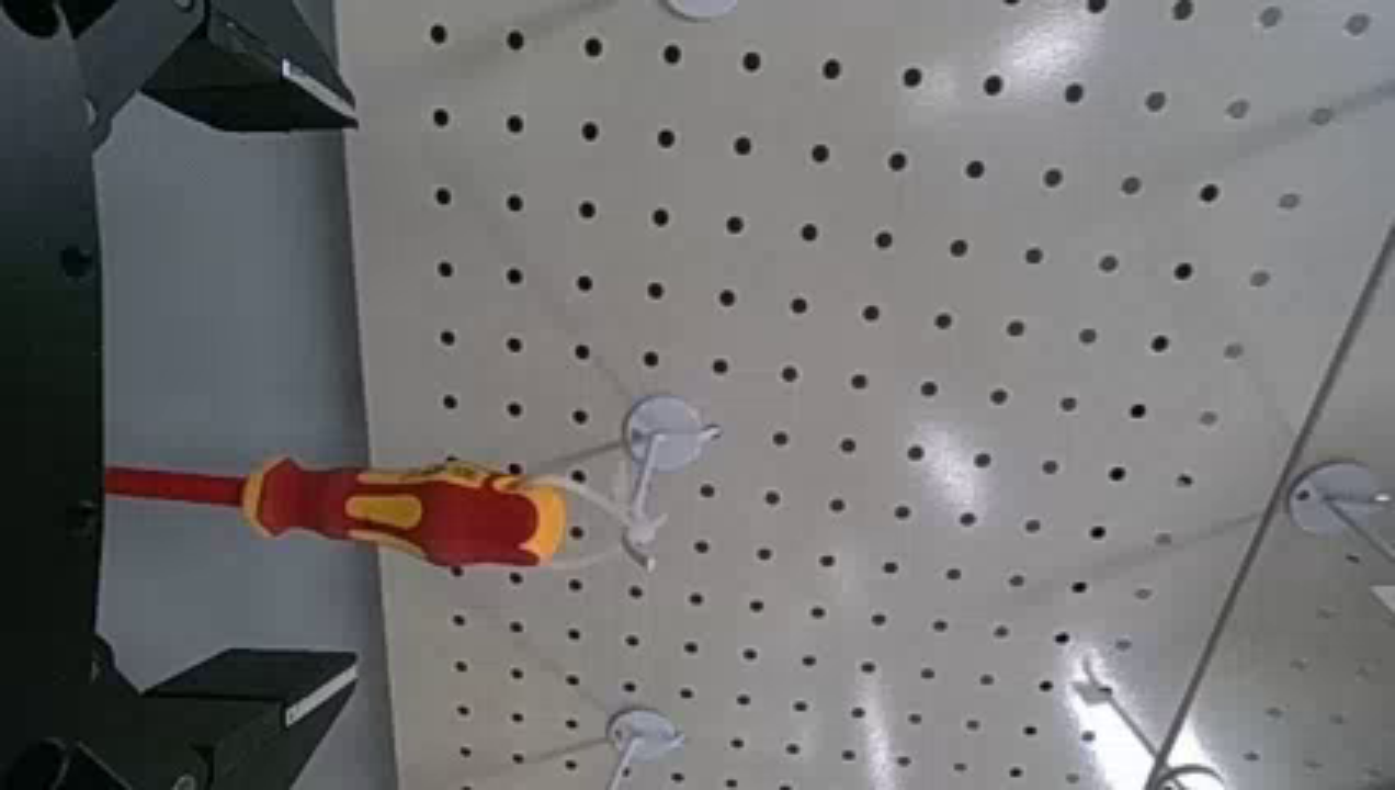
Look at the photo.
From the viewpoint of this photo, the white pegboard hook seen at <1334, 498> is 297 millimeters away.
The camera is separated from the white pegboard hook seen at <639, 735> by 368 millimeters.
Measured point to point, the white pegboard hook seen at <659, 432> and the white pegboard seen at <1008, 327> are 148 millimeters apart.
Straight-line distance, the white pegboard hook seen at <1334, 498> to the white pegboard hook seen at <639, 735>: 333 millimeters.
